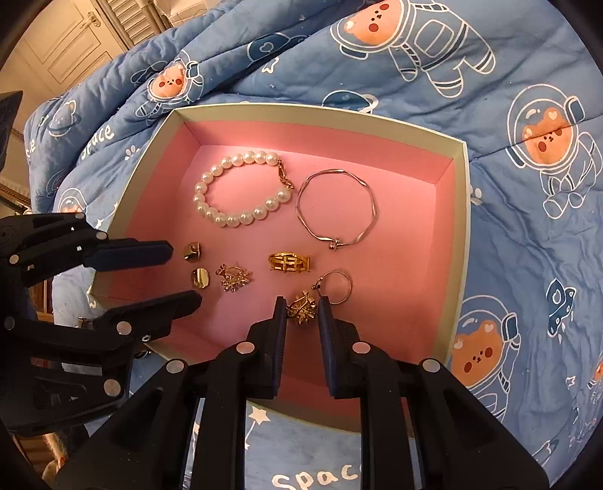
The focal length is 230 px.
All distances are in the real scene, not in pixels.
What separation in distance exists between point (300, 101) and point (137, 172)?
5.73 inches

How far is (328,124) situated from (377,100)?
6.7 centimetres

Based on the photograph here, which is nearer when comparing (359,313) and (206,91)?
(359,313)

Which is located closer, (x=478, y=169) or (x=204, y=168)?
(x=478, y=169)

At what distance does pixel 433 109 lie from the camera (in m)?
0.13

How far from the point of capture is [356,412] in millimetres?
80

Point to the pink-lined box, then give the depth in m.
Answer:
[458, 241], 0.090 m

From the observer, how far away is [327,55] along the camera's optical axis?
13.1 cm

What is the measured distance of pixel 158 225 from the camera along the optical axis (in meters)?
0.16

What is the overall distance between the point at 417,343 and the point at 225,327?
0.12 meters

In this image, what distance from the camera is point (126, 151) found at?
0.607ft

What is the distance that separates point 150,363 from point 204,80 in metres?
0.25

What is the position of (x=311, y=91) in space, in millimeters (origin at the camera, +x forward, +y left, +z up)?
(166, -9, 129)

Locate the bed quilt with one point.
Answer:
(528, 245)

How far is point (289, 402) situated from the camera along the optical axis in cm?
8.4

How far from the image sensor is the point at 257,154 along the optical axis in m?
0.16

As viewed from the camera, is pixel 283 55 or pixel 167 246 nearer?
pixel 167 246

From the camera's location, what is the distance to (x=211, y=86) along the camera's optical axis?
0.18 meters

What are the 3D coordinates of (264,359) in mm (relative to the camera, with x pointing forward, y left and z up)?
(75, 13, -41)

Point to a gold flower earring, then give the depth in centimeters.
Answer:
(302, 310), 12.9 centimeters
